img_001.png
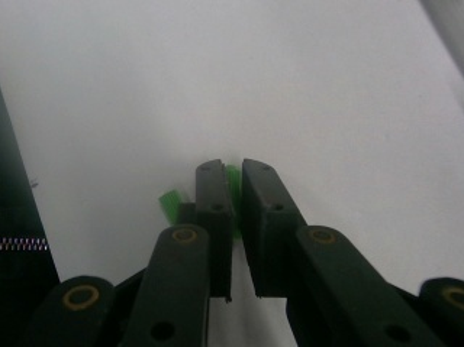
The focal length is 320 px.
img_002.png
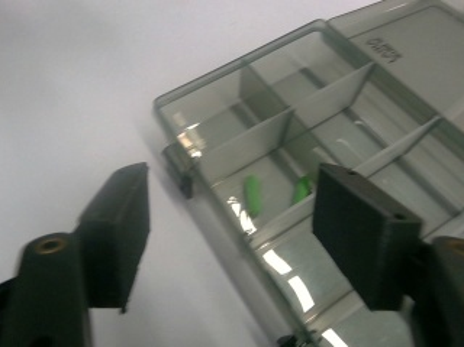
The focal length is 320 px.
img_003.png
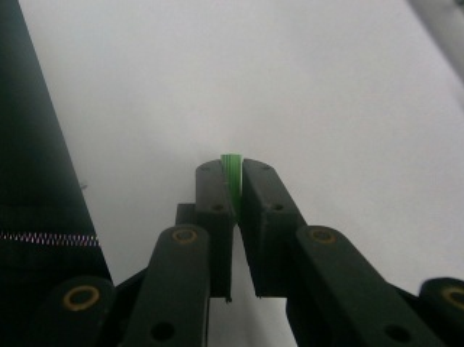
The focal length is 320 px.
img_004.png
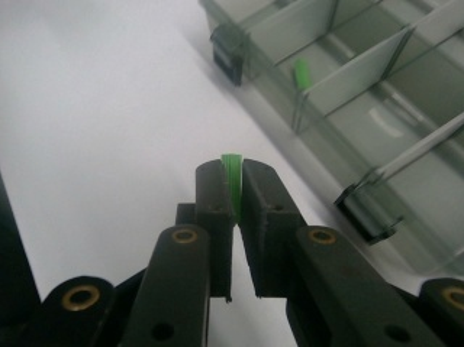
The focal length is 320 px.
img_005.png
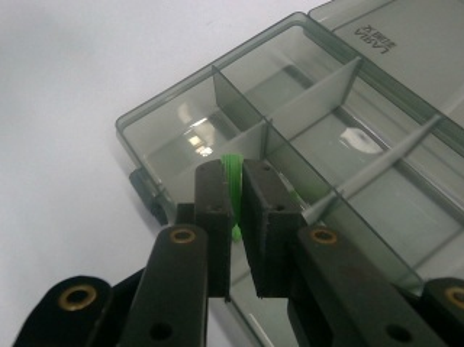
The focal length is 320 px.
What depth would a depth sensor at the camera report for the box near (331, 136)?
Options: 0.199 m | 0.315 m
0.199 m
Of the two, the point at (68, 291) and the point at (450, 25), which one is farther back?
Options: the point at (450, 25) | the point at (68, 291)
the point at (450, 25)
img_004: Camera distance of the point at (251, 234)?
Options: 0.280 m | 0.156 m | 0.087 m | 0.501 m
0.087 m
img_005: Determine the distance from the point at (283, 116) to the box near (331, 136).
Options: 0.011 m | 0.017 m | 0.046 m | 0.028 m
0.046 m
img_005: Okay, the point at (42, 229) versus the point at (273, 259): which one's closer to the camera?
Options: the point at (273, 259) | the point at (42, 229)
the point at (273, 259)
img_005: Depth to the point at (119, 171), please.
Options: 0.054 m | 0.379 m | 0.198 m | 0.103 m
0.198 m
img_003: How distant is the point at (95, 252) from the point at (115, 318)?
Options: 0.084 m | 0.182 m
0.084 m
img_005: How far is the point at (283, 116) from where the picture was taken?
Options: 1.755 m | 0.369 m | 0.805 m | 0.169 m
0.169 m
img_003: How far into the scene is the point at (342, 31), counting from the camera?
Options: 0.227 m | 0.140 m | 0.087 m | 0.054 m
0.140 m
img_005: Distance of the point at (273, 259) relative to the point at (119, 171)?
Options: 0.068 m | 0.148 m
0.148 m
